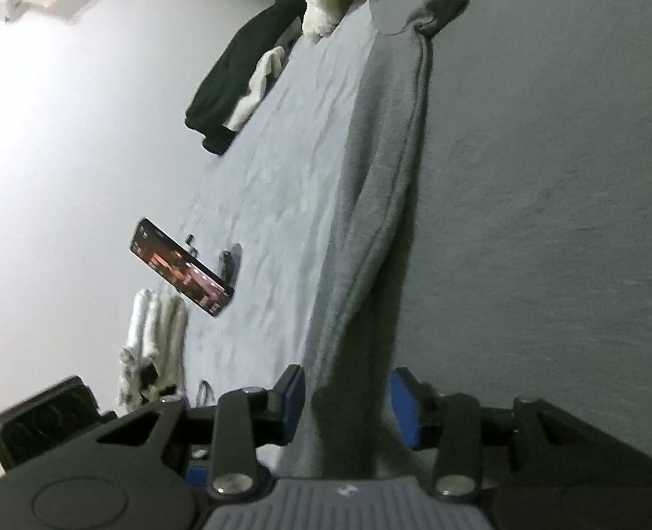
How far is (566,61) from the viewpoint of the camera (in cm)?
14.9

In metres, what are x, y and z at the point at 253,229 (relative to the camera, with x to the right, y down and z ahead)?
(-0.095, -0.046, 0.488)

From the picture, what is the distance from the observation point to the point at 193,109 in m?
0.92

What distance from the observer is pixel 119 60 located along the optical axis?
1.61 m

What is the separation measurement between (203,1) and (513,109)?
2516mm

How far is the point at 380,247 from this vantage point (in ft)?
0.65

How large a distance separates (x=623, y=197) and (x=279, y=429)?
14.5 cm

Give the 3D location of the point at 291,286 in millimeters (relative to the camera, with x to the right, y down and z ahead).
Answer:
(-31, 19, 332)

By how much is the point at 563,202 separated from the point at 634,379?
7.9 cm

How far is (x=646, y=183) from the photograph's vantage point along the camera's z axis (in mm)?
102

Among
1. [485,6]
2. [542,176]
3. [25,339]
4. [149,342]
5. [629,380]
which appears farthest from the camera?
[25,339]

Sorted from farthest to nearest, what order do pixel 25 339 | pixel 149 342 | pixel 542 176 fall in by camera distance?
pixel 25 339, pixel 149 342, pixel 542 176

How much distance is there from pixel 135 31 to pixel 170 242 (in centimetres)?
199.9

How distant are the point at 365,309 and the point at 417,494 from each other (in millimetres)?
138

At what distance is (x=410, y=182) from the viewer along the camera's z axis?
22.4cm

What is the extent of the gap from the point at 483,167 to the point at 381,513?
0.583 feet

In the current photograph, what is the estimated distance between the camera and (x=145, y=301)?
62.2cm

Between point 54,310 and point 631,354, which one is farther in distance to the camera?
point 54,310

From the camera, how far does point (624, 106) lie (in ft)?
0.38

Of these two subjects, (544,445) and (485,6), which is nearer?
(544,445)

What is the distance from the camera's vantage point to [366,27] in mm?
435

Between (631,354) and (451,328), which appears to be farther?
(451,328)

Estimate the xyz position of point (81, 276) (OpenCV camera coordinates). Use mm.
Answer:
(-1088, 37, 1426)
